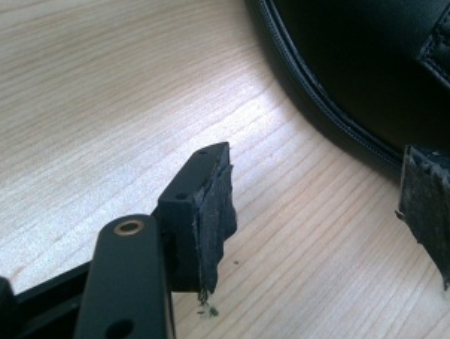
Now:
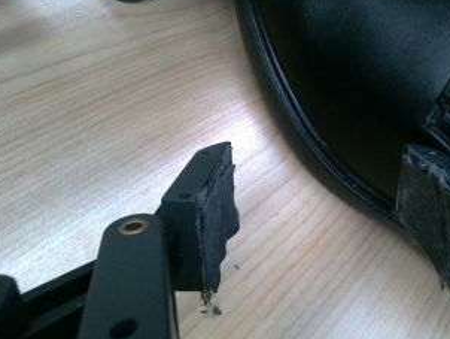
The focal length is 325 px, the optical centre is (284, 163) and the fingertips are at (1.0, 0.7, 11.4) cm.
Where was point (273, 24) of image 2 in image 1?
out of view
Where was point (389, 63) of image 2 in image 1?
out of view
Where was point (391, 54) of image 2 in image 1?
out of view
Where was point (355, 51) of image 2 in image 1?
out of view
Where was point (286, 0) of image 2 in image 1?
out of view
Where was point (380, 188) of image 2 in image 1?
[378, 133]
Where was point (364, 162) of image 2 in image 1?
[359, 102]
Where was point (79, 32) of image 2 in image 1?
out of view
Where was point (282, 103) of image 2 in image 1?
[279, 49]
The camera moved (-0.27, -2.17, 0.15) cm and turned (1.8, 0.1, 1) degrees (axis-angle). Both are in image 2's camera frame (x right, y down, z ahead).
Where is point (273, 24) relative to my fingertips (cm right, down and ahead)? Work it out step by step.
Same point in image 1: out of view, so can't triangulate
Depth ≈ 14.7 cm
Right of the camera = (x - centre x) * depth / focal length = (273 - 284) * 14.7 / 325 = -0.5 cm
Down from the camera = (y - centre y) * depth / focal length = (24 - 163) * 14.7 / 325 = -6.3 cm
Offset = (right, down, depth) - fingertips = (-0.5, -6.3, 14.7) - (1.0, 0.7, 11.4) = (-1.5, -7.0, 3.3) cm
Would the fingertips close on that exact spot? no
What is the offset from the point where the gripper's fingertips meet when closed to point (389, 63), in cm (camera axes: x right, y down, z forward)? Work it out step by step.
Same point in image 1: out of view, so can't triangulate
Depth ≈ 12.1 cm
Right of the camera = (x - centre x) * depth / focal length = (389 - 284) * 12.1 / 325 = 3.9 cm
Down from the camera = (y - centre y) * depth / focal length = (63 - 163) * 12.1 / 325 = -3.7 cm
Offset = (right, down, depth) - fingertips = (3.9, -3.7, 12.1) - (1.0, 0.7, 11.4) = (2.9, -4.4, 0.7) cm
Would the fingertips close on that exact spot? no
